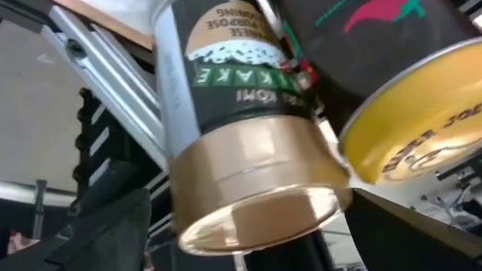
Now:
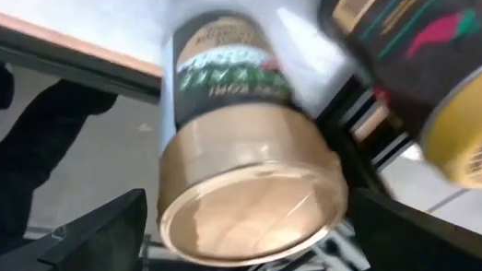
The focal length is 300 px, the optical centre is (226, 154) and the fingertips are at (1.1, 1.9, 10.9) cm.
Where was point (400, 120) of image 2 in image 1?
[322, 104]
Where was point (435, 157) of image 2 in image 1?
[351, 155]
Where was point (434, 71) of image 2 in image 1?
[370, 56]
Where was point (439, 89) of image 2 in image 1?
[369, 81]
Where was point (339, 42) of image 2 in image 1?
out of view
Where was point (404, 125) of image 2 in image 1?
[325, 111]
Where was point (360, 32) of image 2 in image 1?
out of view
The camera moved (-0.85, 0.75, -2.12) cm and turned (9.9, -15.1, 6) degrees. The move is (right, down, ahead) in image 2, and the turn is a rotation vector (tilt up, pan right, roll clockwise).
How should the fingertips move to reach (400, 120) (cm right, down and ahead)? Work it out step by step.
In image 1: (322, 104)
Lens distortion: small
With the camera's turn undone = (322, 104) rotated by (-9.9, 15.1, -6) degrees = (413, 138)
Disparity in y = 138 - 120 = 18 px
Pixels from centre = 138 - 154 = -16 px
Depth = (focal length · move down - pixels from centre · move ahead) / disparity = (300 · 0.75 - (-16) · (-2.12)) / 18 = (225 - 33.92) / 18 = 191.08 / 18 = 10.6 cm
Right of the camera = (x - centre x) · depth / focal length = (400 - 226) · 10.6 / 300 = 6.1 cm
Down from the camera = (y - centre y) · depth / focal length = (120 - 154) · 10.6 / 300 = -1.2 cm
Offset = (right, down, depth) - fingertips = (6.1, -1.2, 10.6) - (1.1, 1.9, 10.9) = (5.0, -3.1, -0.3) cm
Would the fingertips close on that exact spot? no
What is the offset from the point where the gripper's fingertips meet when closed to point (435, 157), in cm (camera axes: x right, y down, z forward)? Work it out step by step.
In image 1: (351, 155)
Lens distortion: small
With the camera's turn undone = (351, 155) rotated by (-9.9, 15.1, -6) degrees = (463, 192)
Disparity in y = 192 - 157 = 35 px
Pixels from centre = 192 - 154 = 38 px
Depth = (focal length · move down - pixels from centre · move ahead) / disparity = (300 · 0.75 - 38 · (-2.12)) / 35 = (225 - (-80.56)) / 35 = 305.56 / 35 = 8.7 cm
Right of the camera = (x - centre x) · depth / focal length = (435 - 226) · 8.7 / 300 = 6.1 cm
Down from the camera = (y - centre y) · depth / focal length = (157 - 154) · 8.7 / 300 = 0.1 cm
Offset = (right, down, depth) - fingertips = (6.1, 0.1, 8.7) - (1.1, 1.9, 10.9) = (5.0, -1.8, -2.2) cm
Would the fingertips close on that exact spot? no
